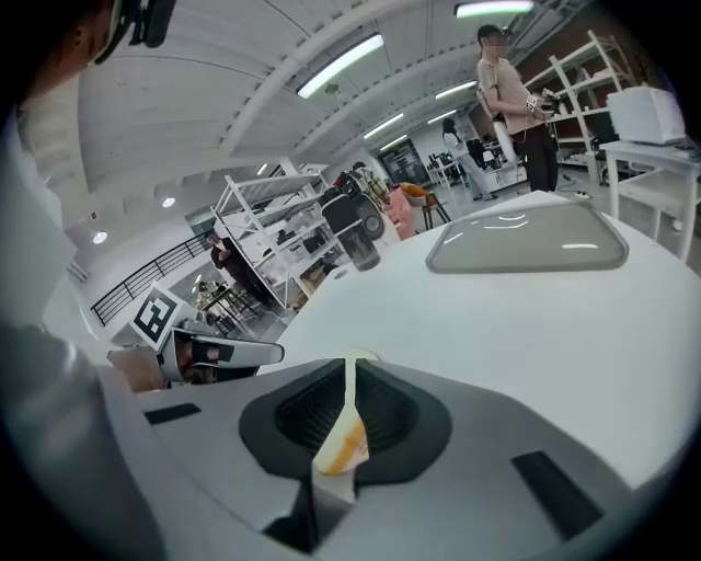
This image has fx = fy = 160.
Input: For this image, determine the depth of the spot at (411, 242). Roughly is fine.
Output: ~0.5 m.
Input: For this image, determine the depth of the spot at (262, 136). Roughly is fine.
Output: ~2.2 m.
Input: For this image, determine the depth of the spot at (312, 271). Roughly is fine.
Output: ~2.4 m.
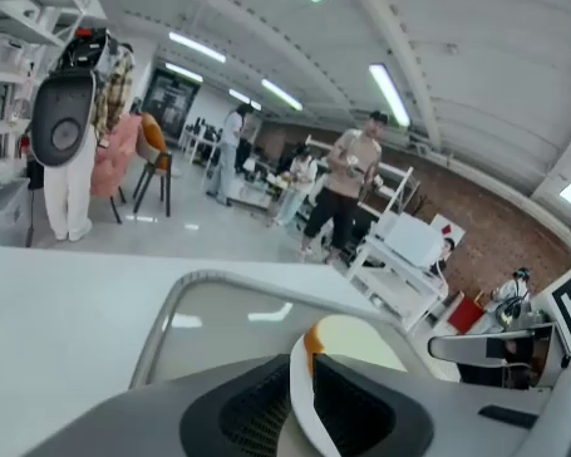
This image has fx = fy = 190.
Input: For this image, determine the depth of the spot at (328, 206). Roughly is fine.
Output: ~2.0 m.
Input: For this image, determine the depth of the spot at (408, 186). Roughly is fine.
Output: ~3.4 m.
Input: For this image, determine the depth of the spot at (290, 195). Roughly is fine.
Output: ~3.4 m.
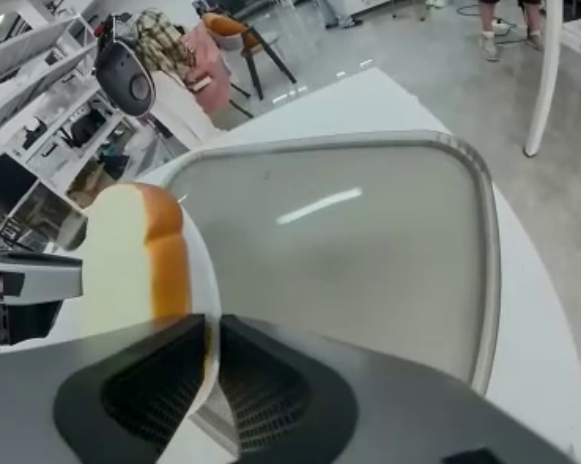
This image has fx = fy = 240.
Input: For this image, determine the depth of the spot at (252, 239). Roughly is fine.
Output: ~0.2 m.
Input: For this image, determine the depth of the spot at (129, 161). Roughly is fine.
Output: ~2.1 m.
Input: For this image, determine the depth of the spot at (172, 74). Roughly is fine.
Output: ~1.2 m.
